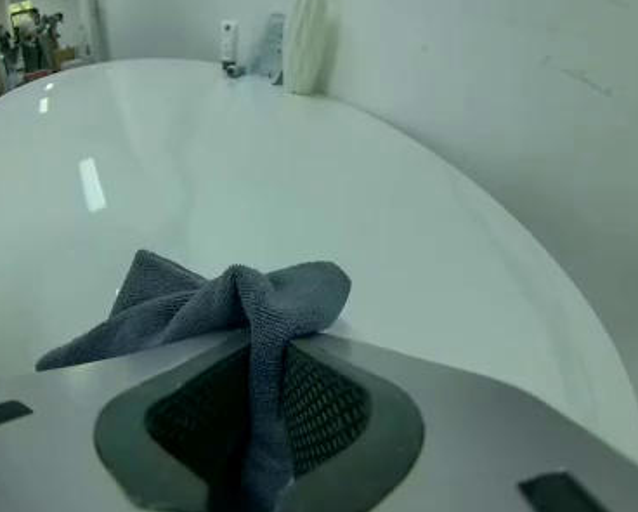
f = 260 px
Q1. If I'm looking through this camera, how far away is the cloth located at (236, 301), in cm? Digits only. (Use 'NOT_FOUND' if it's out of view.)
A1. 10.3

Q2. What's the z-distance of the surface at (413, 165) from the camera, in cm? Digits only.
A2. 30.0

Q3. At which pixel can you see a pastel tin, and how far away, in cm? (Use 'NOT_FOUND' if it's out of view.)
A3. NOT_FOUND

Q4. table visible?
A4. Yes.

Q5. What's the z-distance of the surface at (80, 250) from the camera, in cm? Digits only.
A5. 13.1

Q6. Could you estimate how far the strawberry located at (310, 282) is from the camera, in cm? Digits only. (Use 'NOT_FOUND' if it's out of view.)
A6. NOT_FOUND

